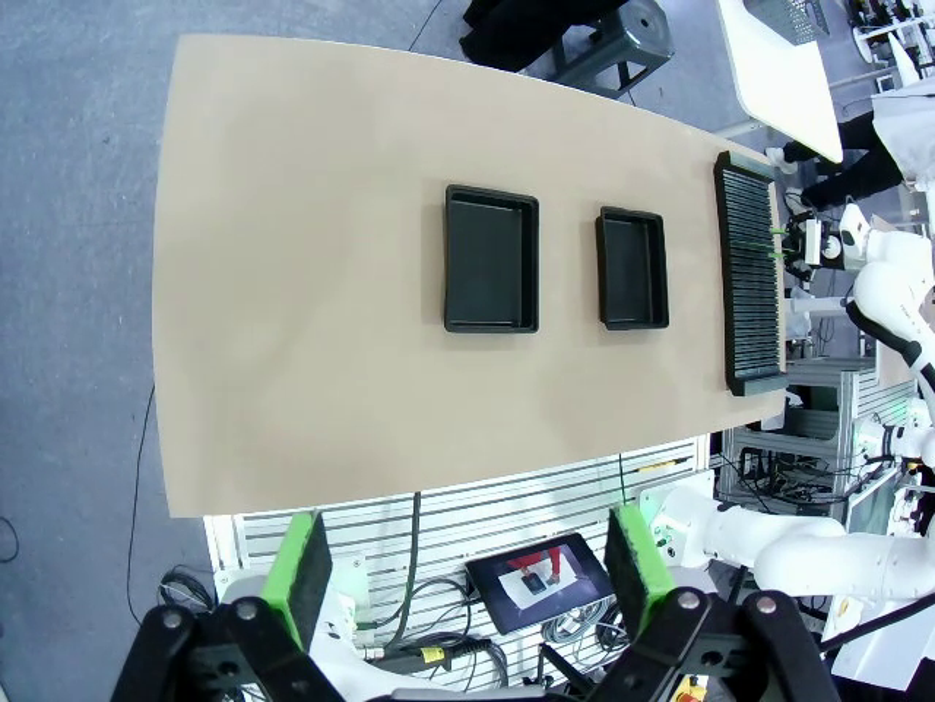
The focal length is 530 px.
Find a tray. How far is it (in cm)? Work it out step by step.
Location: (631, 242)
Edges: (630, 211), (634, 328)
Apparent size = √((634 - 630)² + (328 - 211)²) = 117 px
Real size ≈ 18.9 cm
Depth = focal length · real size / apparent size = 530 · 18.9 / 117 = 85.6 cm
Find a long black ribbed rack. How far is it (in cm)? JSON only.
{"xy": [741, 179], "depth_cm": 93.4}
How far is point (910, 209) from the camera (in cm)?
321.3
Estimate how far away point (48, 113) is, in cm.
103.8
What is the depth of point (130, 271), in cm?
120.2
